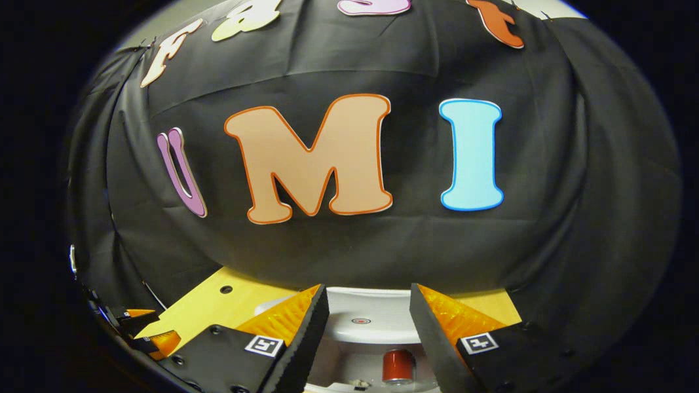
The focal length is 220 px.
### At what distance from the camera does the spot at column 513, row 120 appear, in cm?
35.3 cm

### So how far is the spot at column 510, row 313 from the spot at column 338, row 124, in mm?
721 mm

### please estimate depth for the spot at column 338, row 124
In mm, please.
384 mm

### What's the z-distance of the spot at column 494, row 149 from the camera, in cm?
38.0 cm

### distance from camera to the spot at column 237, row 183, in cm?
44.2 cm

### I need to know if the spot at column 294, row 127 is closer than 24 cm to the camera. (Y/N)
N

